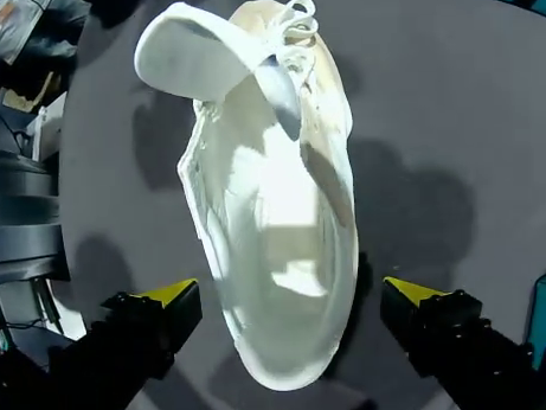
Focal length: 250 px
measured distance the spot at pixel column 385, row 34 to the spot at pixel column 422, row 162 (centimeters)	14.1
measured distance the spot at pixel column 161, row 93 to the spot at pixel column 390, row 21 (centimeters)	26.6
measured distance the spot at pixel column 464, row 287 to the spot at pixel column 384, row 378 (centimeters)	12.5
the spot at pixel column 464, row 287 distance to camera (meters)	0.184
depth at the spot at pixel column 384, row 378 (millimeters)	197
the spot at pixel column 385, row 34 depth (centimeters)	19.8
